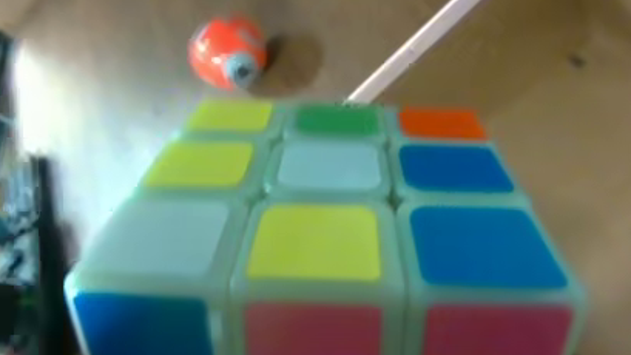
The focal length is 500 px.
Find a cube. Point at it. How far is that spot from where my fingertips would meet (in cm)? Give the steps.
Where the fingertips would meet: at (304, 325), depth ≈ 9.5 cm
Cube: at (318, 292), depth ≈ 5.5 cm
Ahead = object depth - fingertip depth = 5.5 - 9.5 = -4.0 cm
Right of the fingertips ≈ 0.2 cm
Down from the fingertips ≈ -1.8 cm
Total distance = √(ahead² + right² + down²) = √((-4.0)² + 0.2² + (-1.8)²) = 4.4 cm
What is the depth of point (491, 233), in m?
0.06
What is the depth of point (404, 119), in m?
0.10
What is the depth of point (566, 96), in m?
0.27
